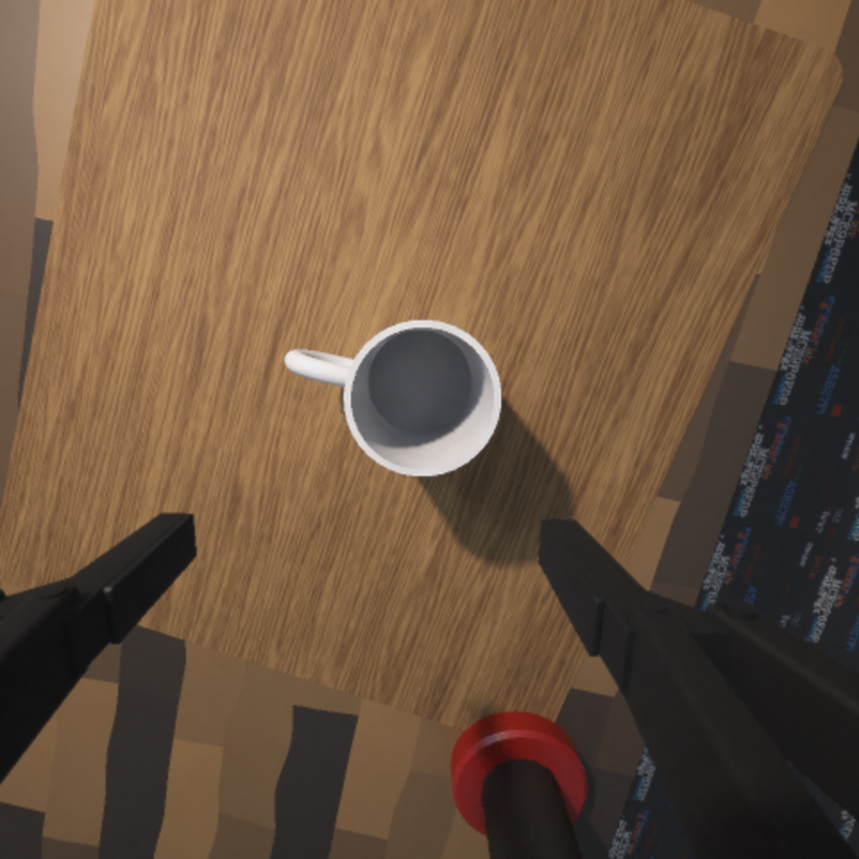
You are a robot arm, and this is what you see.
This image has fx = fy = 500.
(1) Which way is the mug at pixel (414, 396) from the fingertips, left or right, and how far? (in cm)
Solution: Maybe 1.6 centimeters right.
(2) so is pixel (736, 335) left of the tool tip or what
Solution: no
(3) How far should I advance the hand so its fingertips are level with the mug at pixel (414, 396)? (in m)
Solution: Around 0.179 meters to go.
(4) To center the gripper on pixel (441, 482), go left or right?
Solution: It's right for pixel (441, 482).
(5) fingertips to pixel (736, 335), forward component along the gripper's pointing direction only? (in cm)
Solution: Around 18.2 centimeters to go.
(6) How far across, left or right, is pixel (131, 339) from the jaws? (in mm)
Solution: 160 millimeters left, more or less.
